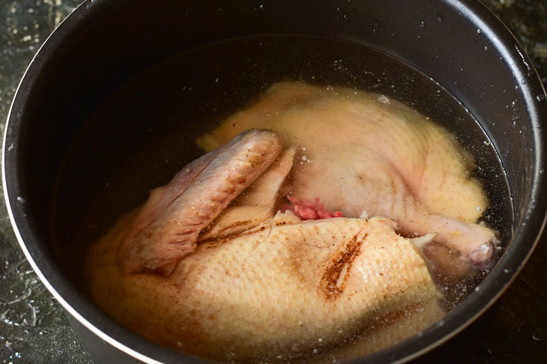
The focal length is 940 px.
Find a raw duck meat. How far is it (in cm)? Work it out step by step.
Pixel: (373, 161)
Opposite edges: (254, 105), (494, 235)
Span in pixels = √((494 - 254)² + (235 - 105)²) = 273 px
Physical span ≈ 17.0 cm
Depth = focal length × physical span / span in pixels = 940 × 17.0 / 273 = 58.5 cm
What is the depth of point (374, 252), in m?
0.519
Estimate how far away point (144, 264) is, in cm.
52.1
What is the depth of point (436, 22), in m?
0.603
